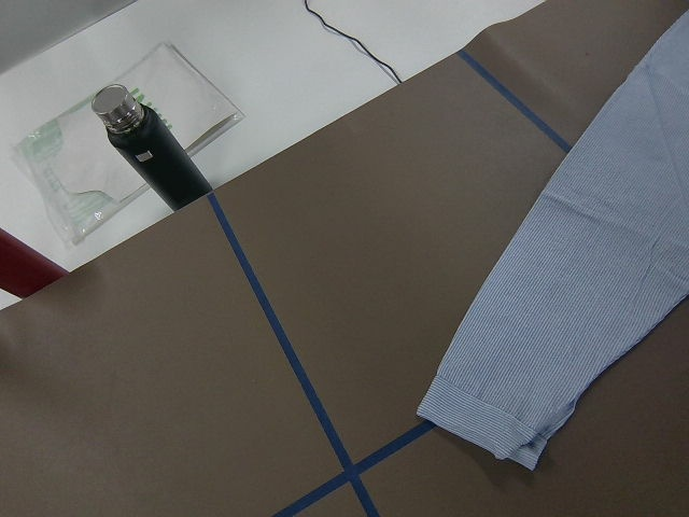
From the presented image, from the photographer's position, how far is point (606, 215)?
0.545 meters

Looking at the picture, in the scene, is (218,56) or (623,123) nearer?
(623,123)

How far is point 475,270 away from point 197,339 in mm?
322

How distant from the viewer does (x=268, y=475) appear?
0.492 meters

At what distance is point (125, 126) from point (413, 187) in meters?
0.367

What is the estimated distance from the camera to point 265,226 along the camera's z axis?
62.7cm

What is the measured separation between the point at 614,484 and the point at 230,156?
68.3 cm

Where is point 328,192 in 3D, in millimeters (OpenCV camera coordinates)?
(-20, -87, 632)

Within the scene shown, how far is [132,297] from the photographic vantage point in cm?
61.6

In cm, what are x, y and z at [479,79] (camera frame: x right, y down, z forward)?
(18.0, -24.3, 66.9)

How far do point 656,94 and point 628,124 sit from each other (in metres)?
0.058

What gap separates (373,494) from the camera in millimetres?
466

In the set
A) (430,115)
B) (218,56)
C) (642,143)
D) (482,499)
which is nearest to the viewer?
(482,499)

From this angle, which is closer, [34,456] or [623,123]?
[34,456]

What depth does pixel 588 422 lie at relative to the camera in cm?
45.8

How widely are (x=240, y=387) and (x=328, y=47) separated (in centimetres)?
64.5

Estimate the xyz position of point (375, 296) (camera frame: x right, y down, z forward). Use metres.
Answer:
(0.033, 0.039, 0.556)

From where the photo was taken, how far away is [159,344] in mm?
581

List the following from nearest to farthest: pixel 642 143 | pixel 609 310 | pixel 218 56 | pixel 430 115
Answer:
1. pixel 609 310
2. pixel 642 143
3. pixel 430 115
4. pixel 218 56

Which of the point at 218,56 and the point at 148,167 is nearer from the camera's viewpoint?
the point at 148,167

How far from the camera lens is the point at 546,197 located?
0.568 metres

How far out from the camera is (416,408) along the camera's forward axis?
49.4cm

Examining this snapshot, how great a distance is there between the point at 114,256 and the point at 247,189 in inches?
7.57
